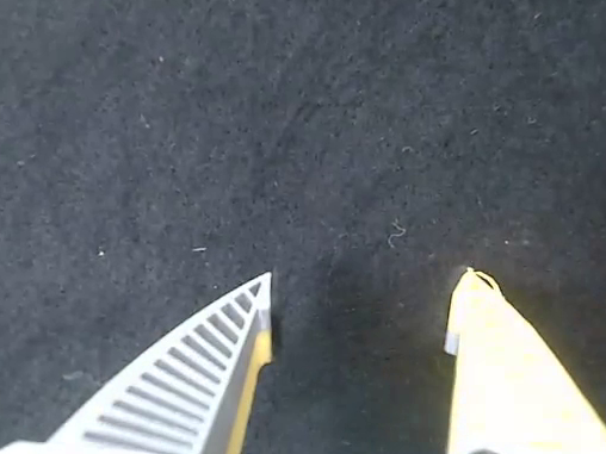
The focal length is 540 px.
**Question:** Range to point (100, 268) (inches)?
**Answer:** 6.2 inches

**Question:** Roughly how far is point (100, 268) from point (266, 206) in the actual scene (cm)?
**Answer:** 5.1 centimetres

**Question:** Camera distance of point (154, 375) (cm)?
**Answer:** 9.7 centimetres

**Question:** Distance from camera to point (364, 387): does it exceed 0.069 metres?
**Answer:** Yes

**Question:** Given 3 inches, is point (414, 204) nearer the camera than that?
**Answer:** No

